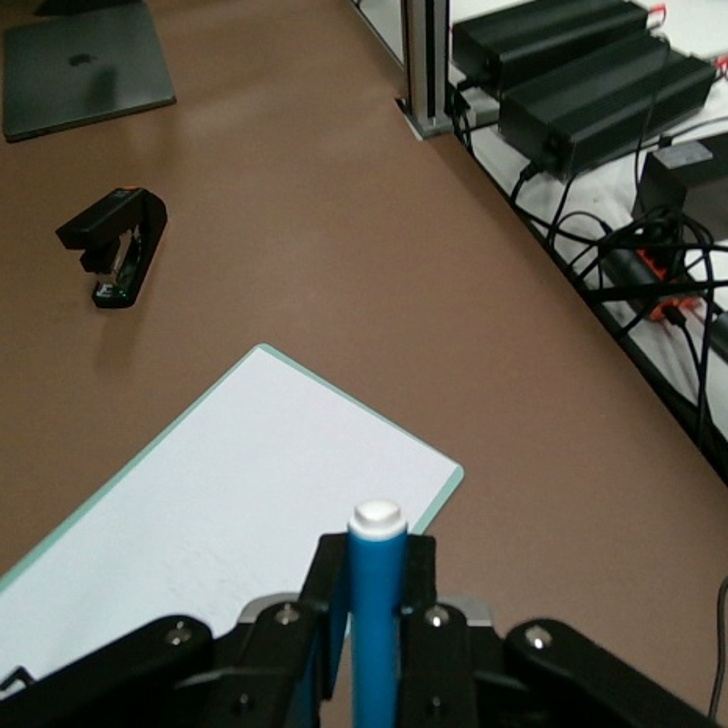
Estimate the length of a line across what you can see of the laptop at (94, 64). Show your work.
Actual span ≈ 21.3 cm
Opposite edges: (3, 87), (160, 49)
Apparent span = √((160 − 3)² + (87 − 49)²) = 162 px
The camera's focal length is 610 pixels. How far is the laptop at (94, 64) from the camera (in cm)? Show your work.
Distance = focal length × actual span ÷ apparent span = 610 × 21.3 ÷ 162 = 80.2 cm
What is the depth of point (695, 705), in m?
0.37
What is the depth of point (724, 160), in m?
0.57
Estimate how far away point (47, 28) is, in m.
0.92
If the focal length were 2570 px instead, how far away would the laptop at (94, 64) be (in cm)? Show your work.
Distance = focal length × actual span ÷ apparent span = 2570 × 21.3 ÷ 162 = 337.9 cm
